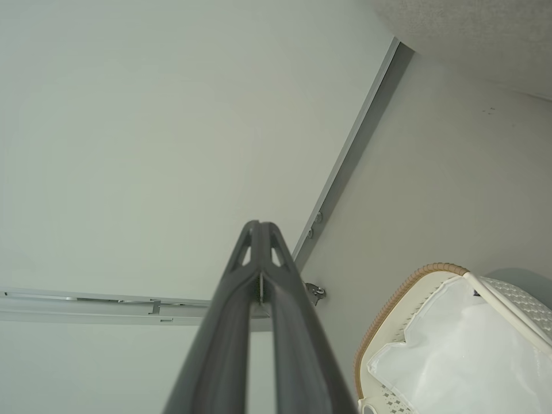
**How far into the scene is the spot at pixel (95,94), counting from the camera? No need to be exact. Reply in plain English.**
The spot at pixel (95,94) has a depth from the camera of 0.55 metres.

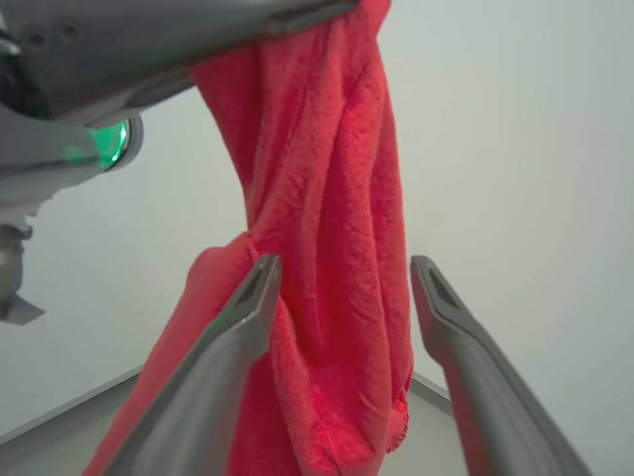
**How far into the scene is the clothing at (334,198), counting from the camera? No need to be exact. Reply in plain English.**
The clothing at (334,198) has a depth from the camera of 0.11 metres.

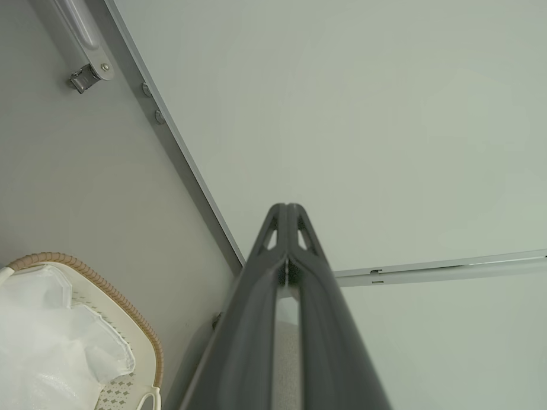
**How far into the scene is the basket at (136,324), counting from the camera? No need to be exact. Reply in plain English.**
The basket at (136,324) has a depth from the camera of 0.44 metres.

